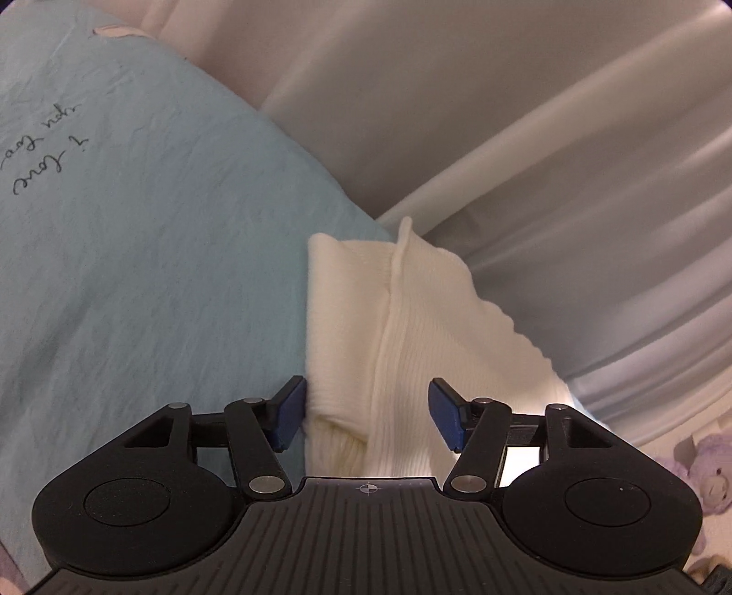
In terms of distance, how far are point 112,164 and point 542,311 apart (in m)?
0.54

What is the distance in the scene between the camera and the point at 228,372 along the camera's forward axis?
145 millimetres

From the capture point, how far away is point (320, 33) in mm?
245

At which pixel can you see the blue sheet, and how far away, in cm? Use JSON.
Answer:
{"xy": [137, 251], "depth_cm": 13.9}

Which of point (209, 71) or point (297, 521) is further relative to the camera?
point (209, 71)

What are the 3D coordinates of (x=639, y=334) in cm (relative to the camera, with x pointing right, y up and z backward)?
(47.8, -5.4, -45.9)

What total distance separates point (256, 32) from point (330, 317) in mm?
301

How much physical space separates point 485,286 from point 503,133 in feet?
0.75

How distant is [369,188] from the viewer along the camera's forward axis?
14.50 inches

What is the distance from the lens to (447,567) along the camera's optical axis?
0.132ft

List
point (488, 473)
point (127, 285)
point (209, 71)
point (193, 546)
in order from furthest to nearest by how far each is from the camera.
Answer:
point (209, 71)
point (127, 285)
point (488, 473)
point (193, 546)

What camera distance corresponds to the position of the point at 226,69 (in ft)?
0.92

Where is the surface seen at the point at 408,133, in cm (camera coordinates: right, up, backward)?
(4.2, 17.3, -31.8)

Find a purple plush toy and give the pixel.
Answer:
(704, 472)

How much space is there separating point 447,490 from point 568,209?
401 millimetres

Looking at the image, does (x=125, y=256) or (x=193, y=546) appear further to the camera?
(x=125, y=256)

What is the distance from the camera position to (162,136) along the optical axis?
183 mm

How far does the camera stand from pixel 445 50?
248 millimetres

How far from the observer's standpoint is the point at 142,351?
120mm
